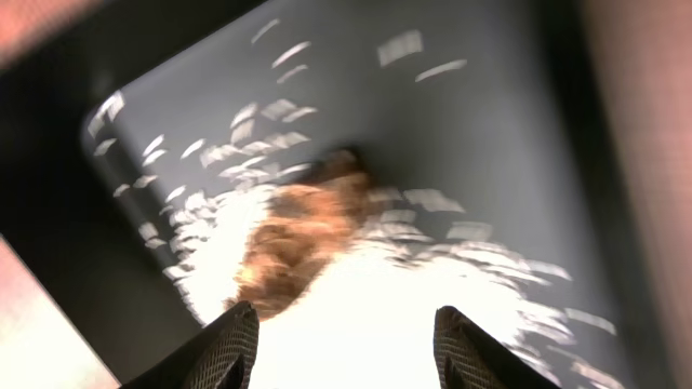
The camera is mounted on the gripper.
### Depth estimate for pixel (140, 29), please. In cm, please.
12.7 cm

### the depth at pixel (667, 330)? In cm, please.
13.6 cm

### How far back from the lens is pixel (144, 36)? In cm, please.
12.7 cm

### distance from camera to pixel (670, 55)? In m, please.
0.105 m

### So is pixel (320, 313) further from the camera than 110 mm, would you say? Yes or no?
Yes

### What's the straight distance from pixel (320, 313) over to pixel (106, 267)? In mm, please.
93 mm

